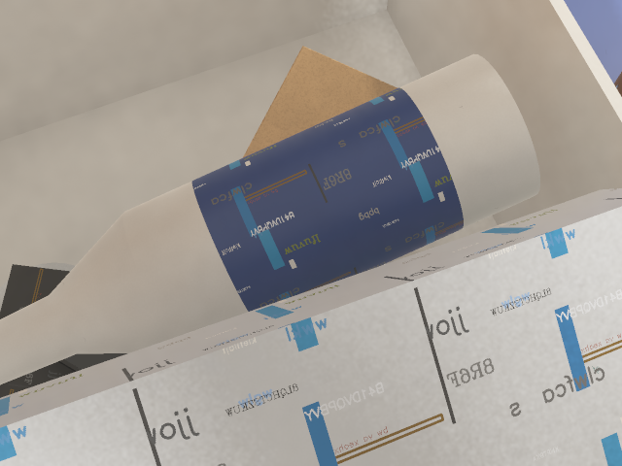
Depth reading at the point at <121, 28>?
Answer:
about 59.9 centimetres
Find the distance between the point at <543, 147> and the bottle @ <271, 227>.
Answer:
about 19.9 centimetres
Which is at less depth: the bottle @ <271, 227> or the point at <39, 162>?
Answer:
the bottle @ <271, 227>
